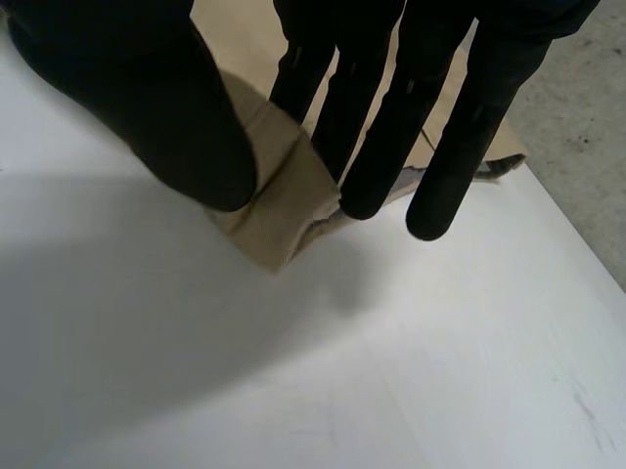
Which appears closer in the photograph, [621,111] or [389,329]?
[389,329]

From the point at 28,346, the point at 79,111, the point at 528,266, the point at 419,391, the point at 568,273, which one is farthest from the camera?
the point at 568,273

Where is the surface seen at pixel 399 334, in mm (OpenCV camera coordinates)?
(38, 44, 165)

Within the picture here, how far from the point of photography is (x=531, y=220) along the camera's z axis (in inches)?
16.04

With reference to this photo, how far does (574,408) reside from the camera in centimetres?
22.6

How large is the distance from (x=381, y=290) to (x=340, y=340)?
4.0 centimetres

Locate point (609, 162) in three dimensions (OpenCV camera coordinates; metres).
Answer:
(0.411, -0.094, 0.522)

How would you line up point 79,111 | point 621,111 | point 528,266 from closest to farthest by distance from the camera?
point 79,111, point 528,266, point 621,111

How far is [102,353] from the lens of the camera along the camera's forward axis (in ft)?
0.303

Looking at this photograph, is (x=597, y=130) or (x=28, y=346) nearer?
(x=28, y=346)

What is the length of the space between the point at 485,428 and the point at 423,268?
0.079m

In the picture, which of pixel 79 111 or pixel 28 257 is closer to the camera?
pixel 28 257

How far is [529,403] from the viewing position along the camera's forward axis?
19.8 centimetres

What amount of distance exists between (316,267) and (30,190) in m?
0.098

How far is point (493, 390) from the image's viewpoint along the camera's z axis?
0.185 m

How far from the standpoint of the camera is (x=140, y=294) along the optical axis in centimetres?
10.6

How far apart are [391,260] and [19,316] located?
15.0 cm

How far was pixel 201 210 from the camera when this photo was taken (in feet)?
0.442

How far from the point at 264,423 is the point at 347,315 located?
0.056 m

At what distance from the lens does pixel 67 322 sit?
3.59 inches

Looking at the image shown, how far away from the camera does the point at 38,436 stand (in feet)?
0.253

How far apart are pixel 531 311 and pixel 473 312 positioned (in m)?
0.082

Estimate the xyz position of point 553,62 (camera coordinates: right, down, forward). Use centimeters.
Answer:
(35.6, -24.8, 55.8)
